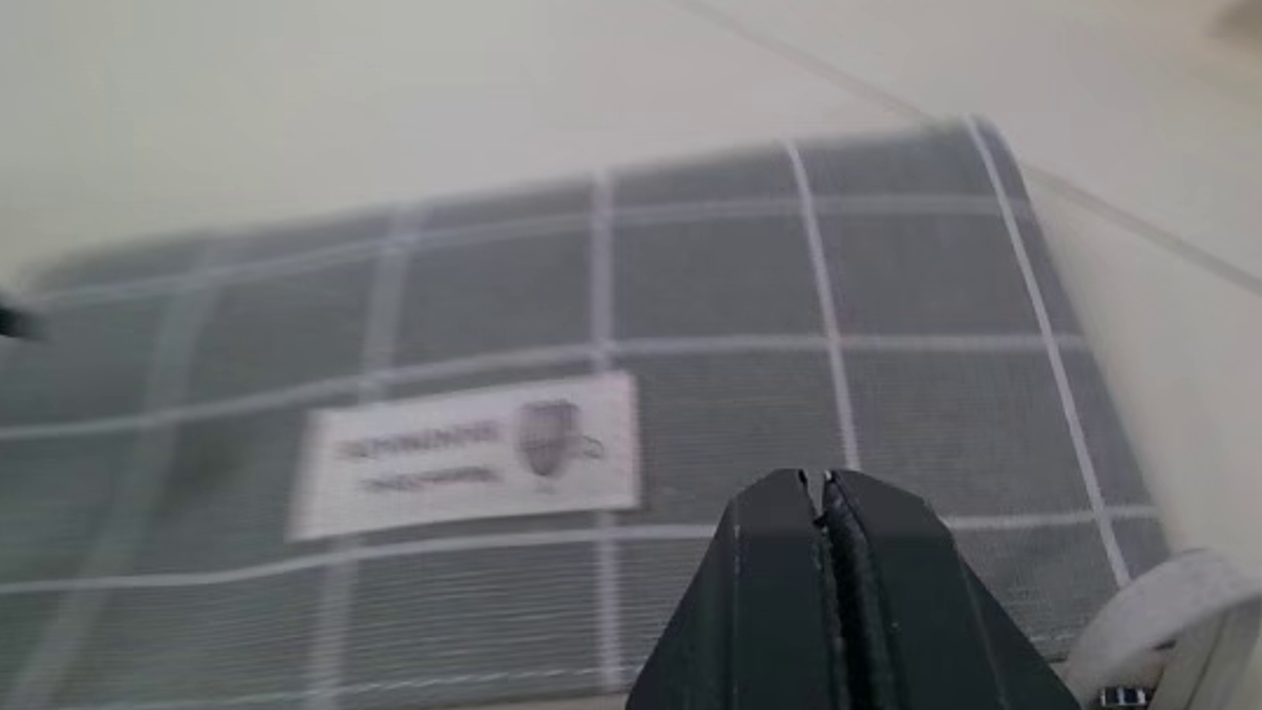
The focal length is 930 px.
Q: how far is it the small white label at (549, 448) to the fabric at (851, 303)
A: roughly 6.1 cm
Q: What size is the small white label at (549, 448) along its longest edge?
A: About 6.1 cm, I think.
